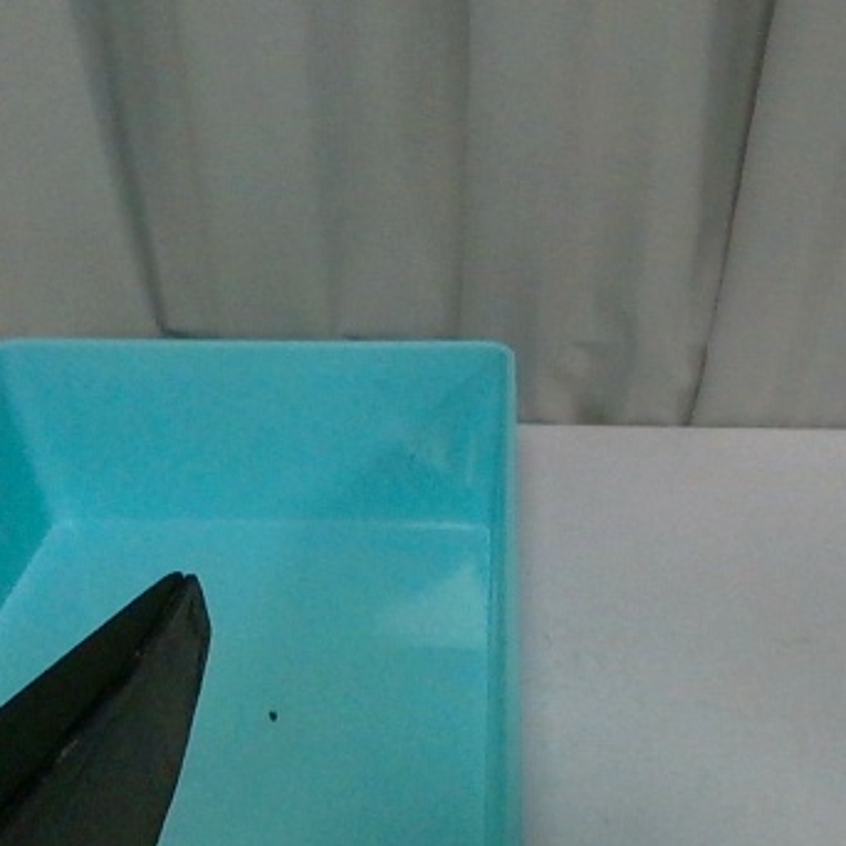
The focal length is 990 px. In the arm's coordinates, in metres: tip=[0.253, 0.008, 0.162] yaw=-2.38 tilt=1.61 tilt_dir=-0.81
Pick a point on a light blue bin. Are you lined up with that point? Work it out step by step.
Light blue bin: pixel (278, 834)
Going straight down, the gripper lands: below the image
Error right in the image ≈ -0.082 m
Error up in the image ≈ 0.156 m
Image right, in the arm's axes = (cos(yaw), sin(yaw)) = (cos(-2.38), sin(-2.38)) = (-0.724, -0.690)
Image up, in the arm's axes = (-sin(yaw), cos(yaw)) = (0.690, -0.724)
Move = error right × image right + error up × image up = -0.082 × (-0.724, -0.690) + 0.156 × (0.690, -0.724) = (0.167, -0.056) m
Target = tip + move = (0.253, 0.008) + (0.167, -0.056) = (0.420, -0.048) m
Distance to move = √(0.167² + (-0.056)²) = 0.176 m
Lined up (within 0.02 m)? 0.176 ≥ 0.02, so no
